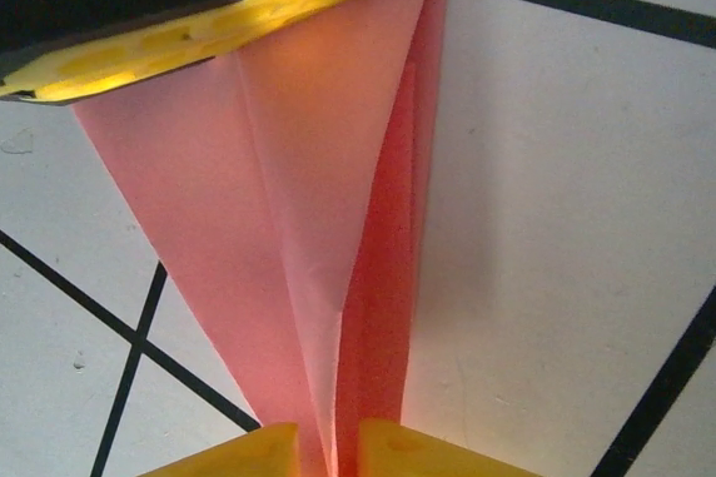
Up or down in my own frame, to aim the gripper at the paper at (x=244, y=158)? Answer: Go up.
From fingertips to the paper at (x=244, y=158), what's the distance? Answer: 6.1 cm from the fingertips.
